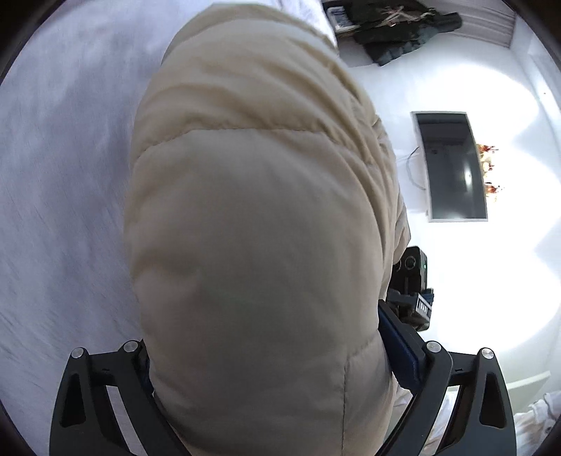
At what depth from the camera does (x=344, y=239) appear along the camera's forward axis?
63 millimetres

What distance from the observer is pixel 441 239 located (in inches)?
43.21

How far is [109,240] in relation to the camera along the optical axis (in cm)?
10.9

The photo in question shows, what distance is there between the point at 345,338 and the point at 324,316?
1.3 cm

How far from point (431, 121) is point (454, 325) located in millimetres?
1364

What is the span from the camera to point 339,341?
6.1 centimetres

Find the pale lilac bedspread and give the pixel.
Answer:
[63,175]

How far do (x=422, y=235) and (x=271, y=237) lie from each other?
1.426 meters

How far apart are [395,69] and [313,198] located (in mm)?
1876

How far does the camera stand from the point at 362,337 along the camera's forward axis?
67 mm

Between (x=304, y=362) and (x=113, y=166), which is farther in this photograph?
(x=113, y=166)

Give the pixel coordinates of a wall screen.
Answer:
(452,164)

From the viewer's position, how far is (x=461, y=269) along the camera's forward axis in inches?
40.31

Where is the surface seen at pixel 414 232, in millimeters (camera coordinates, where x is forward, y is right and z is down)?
(1197, 842, -46)

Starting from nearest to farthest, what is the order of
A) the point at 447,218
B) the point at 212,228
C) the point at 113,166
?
the point at 212,228
the point at 113,166
the point at 447,218

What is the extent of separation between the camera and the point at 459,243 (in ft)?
3.387

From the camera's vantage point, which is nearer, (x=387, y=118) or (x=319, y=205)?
(x=319, y=205)

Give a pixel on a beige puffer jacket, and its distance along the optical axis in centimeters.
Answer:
(259, 224), 5.5 centimeters

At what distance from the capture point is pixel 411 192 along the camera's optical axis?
1188 mm

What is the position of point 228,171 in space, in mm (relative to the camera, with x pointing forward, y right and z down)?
(54, -14, -18)
